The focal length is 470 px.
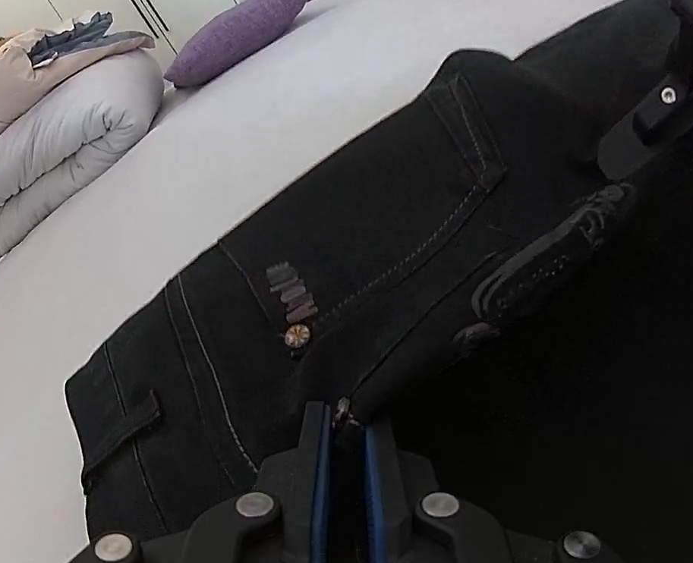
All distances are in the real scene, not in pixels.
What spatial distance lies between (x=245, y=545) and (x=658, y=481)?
0.103 m

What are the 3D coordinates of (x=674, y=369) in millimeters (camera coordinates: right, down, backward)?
(96, 25, -111)

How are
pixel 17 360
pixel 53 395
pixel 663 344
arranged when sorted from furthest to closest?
1. pixel 17 360
2. pixel 53 395
3. pixel 663 344

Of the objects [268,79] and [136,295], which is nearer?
[136,295]

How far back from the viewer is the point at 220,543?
65 mm

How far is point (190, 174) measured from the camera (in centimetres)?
49.0

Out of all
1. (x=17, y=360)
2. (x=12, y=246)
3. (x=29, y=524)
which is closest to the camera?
(x=29, y=524)

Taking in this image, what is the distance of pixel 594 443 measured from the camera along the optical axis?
0.111 meters

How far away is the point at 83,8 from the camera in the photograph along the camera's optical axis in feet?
5.733

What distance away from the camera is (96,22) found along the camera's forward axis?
0.963 metres

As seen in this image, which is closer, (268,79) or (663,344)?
(663,344)

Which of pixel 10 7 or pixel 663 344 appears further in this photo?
pixel 10 7

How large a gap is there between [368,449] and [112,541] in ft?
0.187

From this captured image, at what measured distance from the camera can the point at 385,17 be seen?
0.614 meters

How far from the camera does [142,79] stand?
37.63 inches

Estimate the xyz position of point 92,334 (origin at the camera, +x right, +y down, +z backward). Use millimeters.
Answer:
(-209, 42, -346)

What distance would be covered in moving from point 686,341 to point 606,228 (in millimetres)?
45

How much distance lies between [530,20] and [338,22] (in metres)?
0.476

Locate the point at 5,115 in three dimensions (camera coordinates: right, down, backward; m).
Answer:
(-0.697, -0.347, -0.734)

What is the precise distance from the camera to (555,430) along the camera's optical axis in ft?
0.392

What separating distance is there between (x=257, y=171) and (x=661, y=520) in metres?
0.378

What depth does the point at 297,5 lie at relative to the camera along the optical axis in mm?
955
